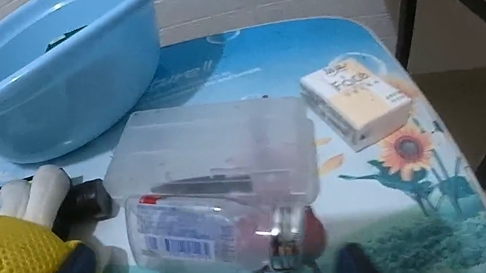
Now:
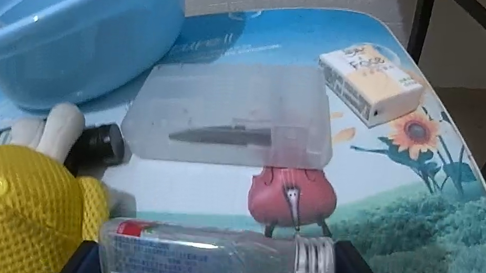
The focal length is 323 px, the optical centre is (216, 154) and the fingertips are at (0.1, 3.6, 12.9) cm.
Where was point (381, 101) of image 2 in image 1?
[367, 124]
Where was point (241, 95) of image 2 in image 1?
[218, 139]
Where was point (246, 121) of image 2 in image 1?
[224, 170]
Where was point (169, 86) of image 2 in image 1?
[147, 136]
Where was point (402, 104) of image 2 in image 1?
[390, 123]
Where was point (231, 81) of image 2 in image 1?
[208, 125]
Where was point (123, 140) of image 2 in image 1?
[108, 196]
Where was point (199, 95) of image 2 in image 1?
[177, 144]
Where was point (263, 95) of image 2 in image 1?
[241, 137]
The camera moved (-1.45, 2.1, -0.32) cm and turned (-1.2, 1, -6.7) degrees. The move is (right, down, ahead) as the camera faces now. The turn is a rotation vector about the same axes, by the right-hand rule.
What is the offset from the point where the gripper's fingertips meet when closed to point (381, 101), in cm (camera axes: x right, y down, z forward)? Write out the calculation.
Match in image 1: (367, 124)
Lens distortion: too large to triangulate
Estimated depth ≈ 17.3 cm
Right of the camera ≈ 9.8 cm
Down from the camera ≈ -3.2 cm
From the fingertips = (right, down, depth) - fingertips = (9.8, -3.2, 17.3) - (0.1, 3.6, 12.9) = (9.7, -6.8, 4.4) cm
Between the fingers? no
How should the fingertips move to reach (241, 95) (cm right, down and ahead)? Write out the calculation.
Match in image 1: (218, 139)
Lens distortion: small
Corrected for the turn = (218, 139) rotated by (1.2, -1, 6.7) degrees = (215, 132)
Disparity in y = 132 - 95 = 37 px
Pixels from centre = 132 - 154 = -22 px
Depth = (focal length · move down - pixels from centre · move ahead) / disparity = (323 · 2.1 - (-22) · (-0.32)) / 37 = (678.3 - 7.04) / 37 = 671.26 / 37 = 18.1 cm
Right of the camera = (x - centre x) · depth / focal length = (241 - 216) · 18.1 / 323 = 1.4 cm
Down from the camera = (y - centre y) · depth / focal length = (95 - 154) · 18.1 / 323 = -3.3 cm
From the fingertips = (right, down, depth) - fingertips = (1.4, -3.3, 18.1) - (0.1, 3.6, 12.9) = (1.3, -6.9, 5.2) cm
Between the fingers? no
